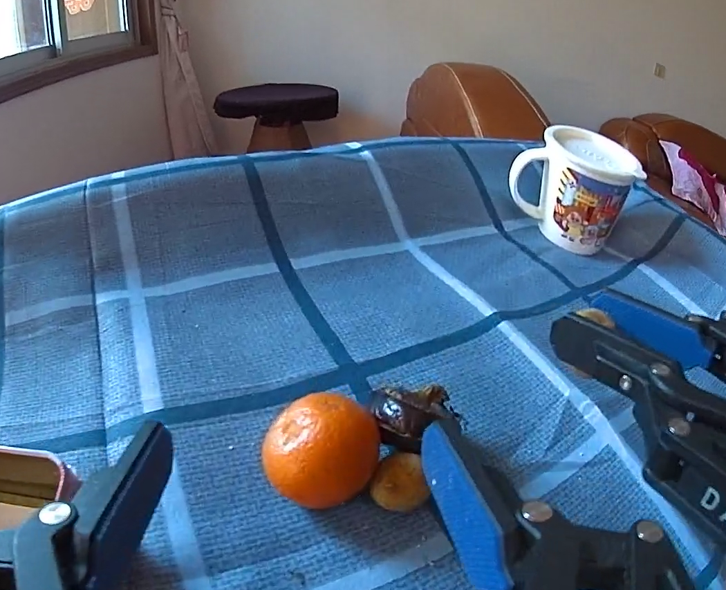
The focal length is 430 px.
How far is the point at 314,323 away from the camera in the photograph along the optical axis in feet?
0.83

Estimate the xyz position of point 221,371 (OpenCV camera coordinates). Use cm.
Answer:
(-7.4, 4.0, 21.2)

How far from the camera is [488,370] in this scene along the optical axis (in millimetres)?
234

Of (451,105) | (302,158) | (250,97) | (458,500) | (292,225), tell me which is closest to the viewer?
(458,500)

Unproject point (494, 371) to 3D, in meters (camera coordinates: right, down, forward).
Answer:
(0.077, 0.043, 0.233)

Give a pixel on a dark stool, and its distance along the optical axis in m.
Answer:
(275, 104), 1.725 m

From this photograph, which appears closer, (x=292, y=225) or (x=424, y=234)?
(x=292, y=225)

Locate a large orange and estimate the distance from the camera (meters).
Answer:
(320, 449), 0.144 meters

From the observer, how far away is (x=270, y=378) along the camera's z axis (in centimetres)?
21.5

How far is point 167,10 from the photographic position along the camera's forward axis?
1.65 m

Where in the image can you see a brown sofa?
(696,146)

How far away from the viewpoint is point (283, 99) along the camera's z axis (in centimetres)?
173.1

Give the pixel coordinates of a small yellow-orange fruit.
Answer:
[399, 491]

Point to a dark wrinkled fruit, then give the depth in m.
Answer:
(410, 408), 0.165 m

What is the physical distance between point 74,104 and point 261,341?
162.9cm

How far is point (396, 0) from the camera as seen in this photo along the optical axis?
186.9 centimetres

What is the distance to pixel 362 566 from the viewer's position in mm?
140

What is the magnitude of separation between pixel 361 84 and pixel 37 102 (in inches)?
65.19

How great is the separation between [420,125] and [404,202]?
1553 mm

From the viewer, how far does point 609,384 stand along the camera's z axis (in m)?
0.12

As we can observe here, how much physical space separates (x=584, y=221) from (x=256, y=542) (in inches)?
13.98

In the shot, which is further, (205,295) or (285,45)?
(285,45)
